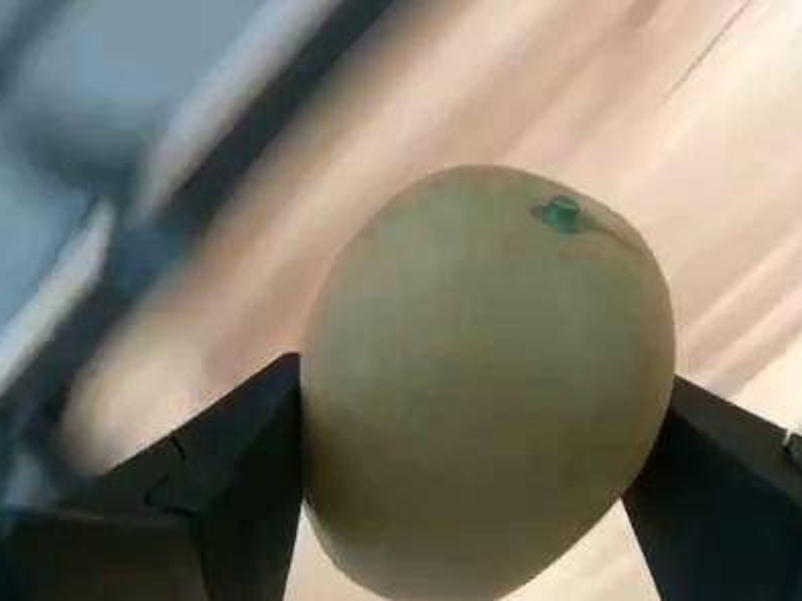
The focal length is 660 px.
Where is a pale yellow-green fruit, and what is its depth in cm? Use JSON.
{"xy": [488, 352], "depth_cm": 7.5}
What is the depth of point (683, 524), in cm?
8.0
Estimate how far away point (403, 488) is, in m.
0.081
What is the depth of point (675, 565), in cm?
8.2
